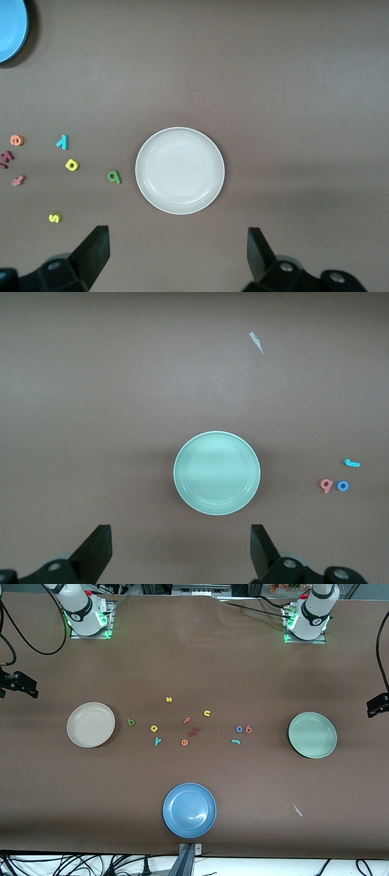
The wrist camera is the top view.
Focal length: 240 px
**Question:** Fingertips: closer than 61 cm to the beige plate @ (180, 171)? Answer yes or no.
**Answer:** yes

